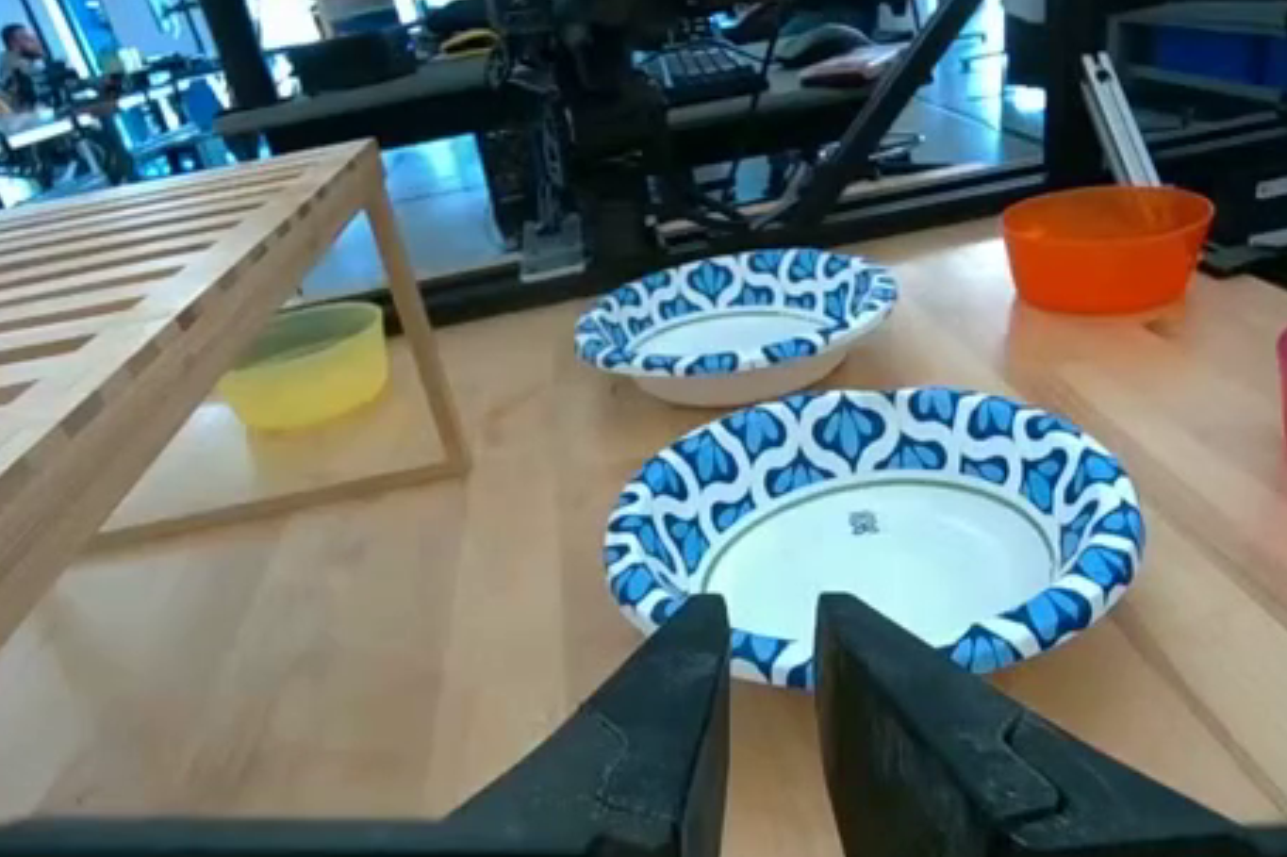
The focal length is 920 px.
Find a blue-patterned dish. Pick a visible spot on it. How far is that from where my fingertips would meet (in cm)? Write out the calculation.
Where the fingertips would meet: pixel (780, 650), depth ≈ 11.0 cm
Blue-patterned dish: pixel (929, 499), depth ≈ 37.6 cm
Forward = object depth - fingertip depth = 37.6 - 11.0 = 26.6 cm
Right of the fingertips ≈ 8.6 cm
Down from the fingertips ≈ -1.5 cm
Distance = √(forward² + right² + down²) = √(26.6² + 8.6² + (-1.5)²) = 28.0 cm
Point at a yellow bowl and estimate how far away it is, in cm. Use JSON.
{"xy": [306, 371], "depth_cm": 54.8}
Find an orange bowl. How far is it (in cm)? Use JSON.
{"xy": [1104, 264], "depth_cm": 50.8}
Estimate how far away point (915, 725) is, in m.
0.073
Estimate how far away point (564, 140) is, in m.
0.647
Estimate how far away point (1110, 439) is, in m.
0.410
